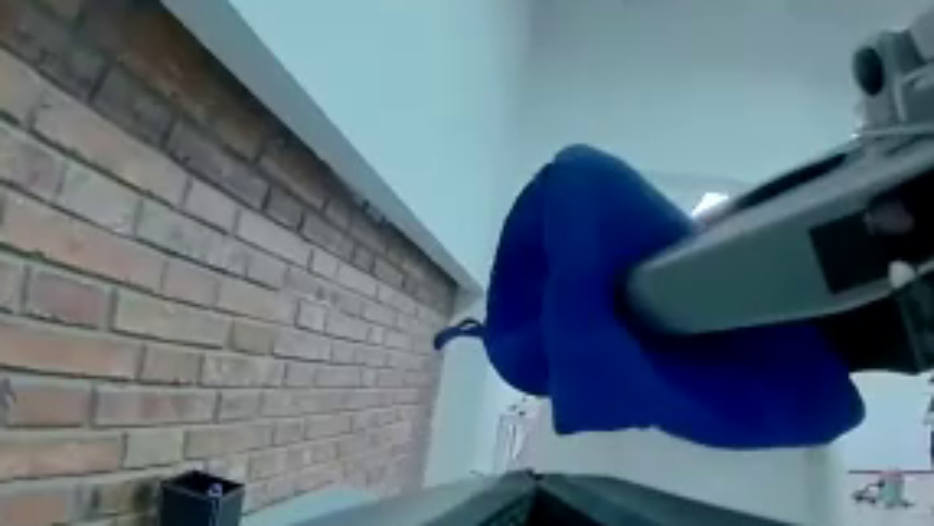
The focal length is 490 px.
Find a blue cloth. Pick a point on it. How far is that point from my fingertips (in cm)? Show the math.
Where the fingertips would meet: pixel (565, 453), depth ≈ 11.0 cm
Blue cloth: pixel (589, 220), depth ≈ 16.0 cm
Ahead = object depth - fingertip depth = 16.0 - 11.0 = 5.0 cm
Right of the fingertips ≈ 1.1 cm
Down from the fingertips ≈ -5.6 cm
Total distance = √(ahead² + right² + down²) = √(5.0² + 1.1² + (-5.6)²) = 7.6 cm
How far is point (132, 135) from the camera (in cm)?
49.9
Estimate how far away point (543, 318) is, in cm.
15.7
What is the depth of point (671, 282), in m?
0.138
